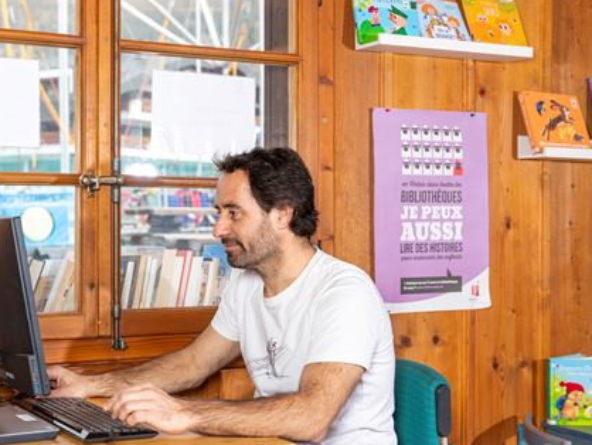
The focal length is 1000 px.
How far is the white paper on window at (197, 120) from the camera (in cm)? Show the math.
Edges: (150, 115), (256, 115)
True size ≈ 29.8 cm
Size in pixels = 256 − 150 = 106 px
Distance from the camera = focal length × true size ÷ size in pixels = 1000 × 29.8 ÷ 106 = 281.1 cm
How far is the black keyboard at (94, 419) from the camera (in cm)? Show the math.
Edges: (15, 398), (157, 432)
True size ≈ 31.3 cm
Size in pixels = √((157 − 15)² + (432 − 398)²) = 146 px
Distance from the camera = focal length × true size ÷ size in pixels = 1000 × 31.3 ÷ 146 = 214.4 cm
